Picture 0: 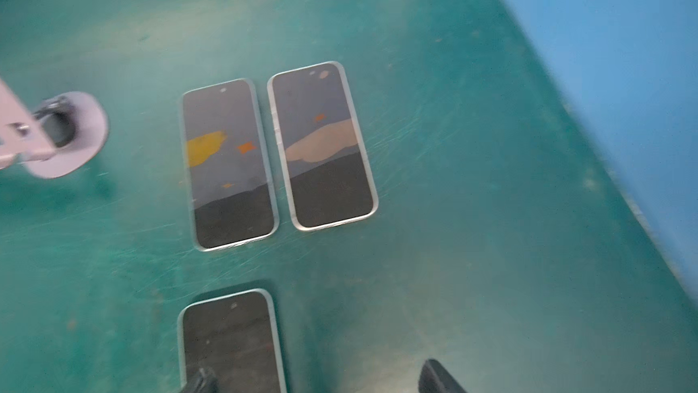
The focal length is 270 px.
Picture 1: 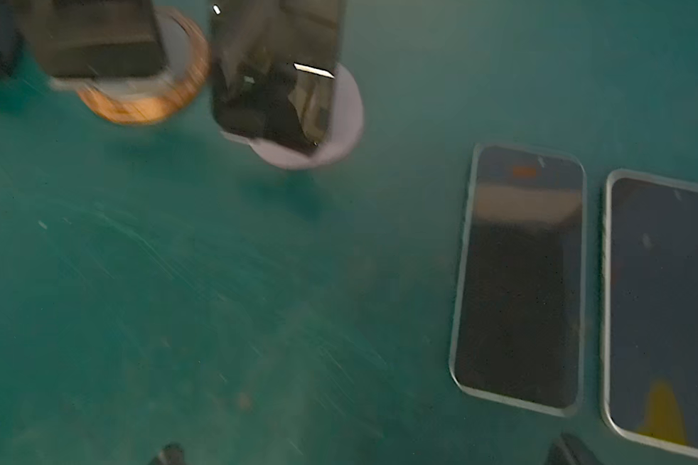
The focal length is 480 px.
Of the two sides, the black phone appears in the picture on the right.
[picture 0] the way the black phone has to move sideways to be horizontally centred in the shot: right.
